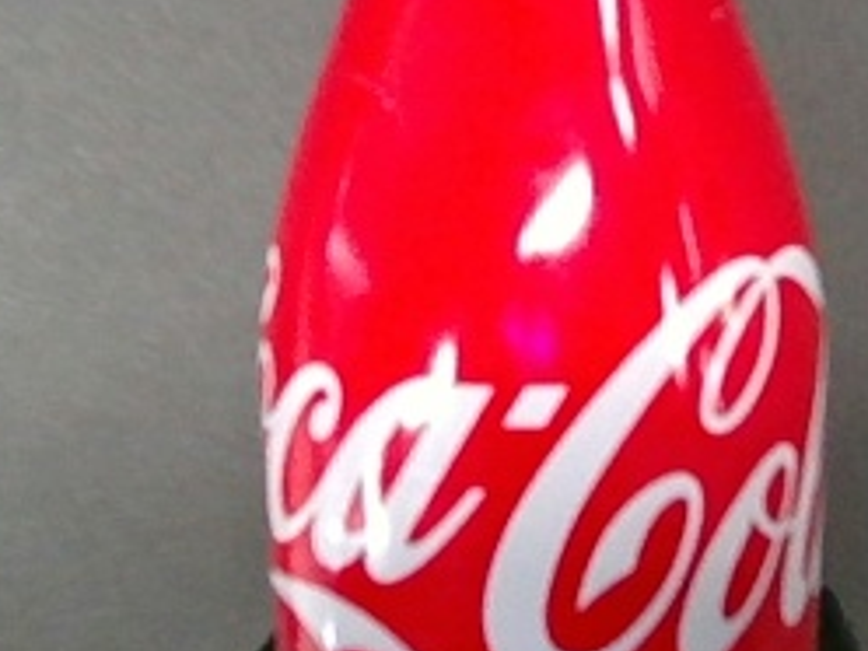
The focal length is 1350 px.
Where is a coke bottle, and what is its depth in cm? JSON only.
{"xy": [551, 365], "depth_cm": 9.9}
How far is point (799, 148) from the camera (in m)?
0.16
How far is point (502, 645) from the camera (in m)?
0.10
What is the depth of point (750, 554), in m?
0.11
